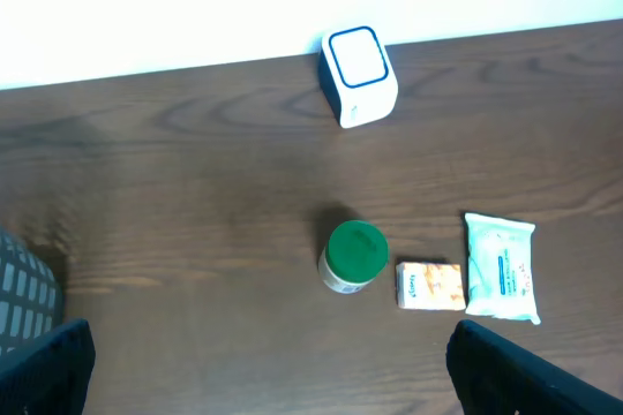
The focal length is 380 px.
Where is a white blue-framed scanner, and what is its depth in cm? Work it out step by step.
Location: (359, 82)
Opposite edges: (341, 30), (371, 120)
Size in pixels = √((371 − 341)² + (120 − 30)²) = 95 px
Real size ≈ 13.6 cm
Distance = focal length × real size / size in pixels = 380 × 13.6 / 95 = 54.4 cm
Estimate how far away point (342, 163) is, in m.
0.55
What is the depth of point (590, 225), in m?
0.51
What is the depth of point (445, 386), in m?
0.43
